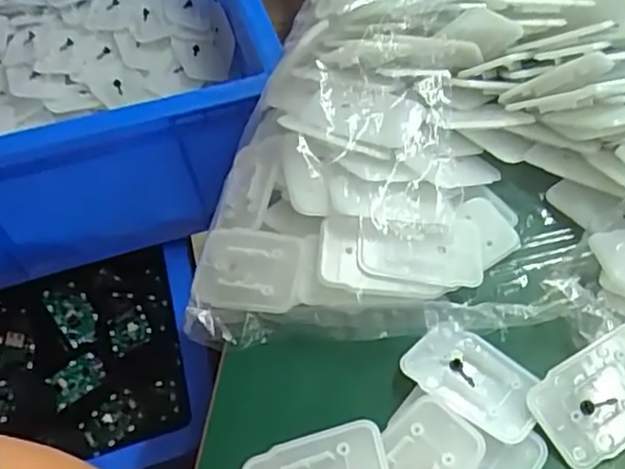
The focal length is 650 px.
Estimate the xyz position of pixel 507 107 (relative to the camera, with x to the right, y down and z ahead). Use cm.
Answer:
(11.7, -7.6, 37.9)

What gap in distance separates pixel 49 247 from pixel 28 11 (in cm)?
25.0

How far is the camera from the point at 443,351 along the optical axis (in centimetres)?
32.5

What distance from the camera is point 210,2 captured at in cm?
63.6

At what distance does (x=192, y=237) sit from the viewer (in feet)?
1.836

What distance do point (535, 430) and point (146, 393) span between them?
335mm

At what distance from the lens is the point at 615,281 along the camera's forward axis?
303 mm

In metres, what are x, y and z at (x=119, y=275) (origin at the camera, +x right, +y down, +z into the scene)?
(-0.166, 0.036, 0.592)

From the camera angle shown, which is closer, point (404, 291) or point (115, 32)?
point (404, 291)

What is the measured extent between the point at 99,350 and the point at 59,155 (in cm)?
16.4

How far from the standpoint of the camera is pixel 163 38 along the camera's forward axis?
1.956ft

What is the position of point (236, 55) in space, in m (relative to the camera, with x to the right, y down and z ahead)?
(-0.067, -0.162, 0.602)

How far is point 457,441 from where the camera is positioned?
28.8cm

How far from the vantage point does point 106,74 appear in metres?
0.577

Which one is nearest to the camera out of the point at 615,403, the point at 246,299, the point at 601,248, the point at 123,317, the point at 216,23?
the point at 615,403

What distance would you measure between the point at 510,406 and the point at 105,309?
37.4 centimetres

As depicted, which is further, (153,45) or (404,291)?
(153,45)

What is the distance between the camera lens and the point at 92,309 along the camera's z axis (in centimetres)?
56.2

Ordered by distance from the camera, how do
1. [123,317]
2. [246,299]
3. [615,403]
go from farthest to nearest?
1. [123,317]
2. [246,299]
3. [615,403]

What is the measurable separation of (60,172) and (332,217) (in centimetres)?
22.0

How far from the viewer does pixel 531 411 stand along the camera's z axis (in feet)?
0.968

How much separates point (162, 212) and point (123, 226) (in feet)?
0.105

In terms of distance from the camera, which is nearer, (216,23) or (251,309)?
(251,309)
